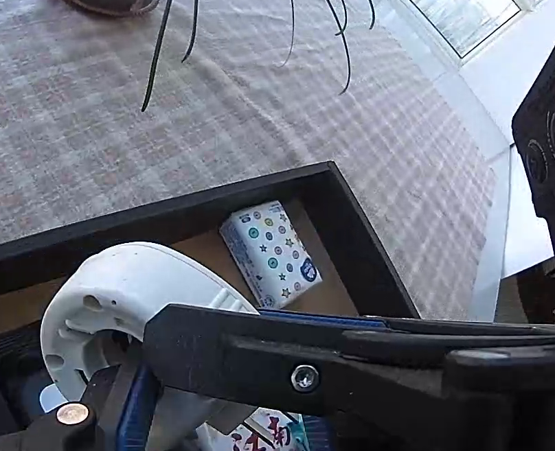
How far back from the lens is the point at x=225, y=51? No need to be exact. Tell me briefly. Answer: Roughly 44 centimeters.
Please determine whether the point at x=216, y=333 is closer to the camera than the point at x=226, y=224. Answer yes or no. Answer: Yes.
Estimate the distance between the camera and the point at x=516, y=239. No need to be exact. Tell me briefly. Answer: I'd estimate 76 centimeters.
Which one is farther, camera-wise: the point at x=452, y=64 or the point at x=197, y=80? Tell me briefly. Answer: It would be the point at x=452, y=64.
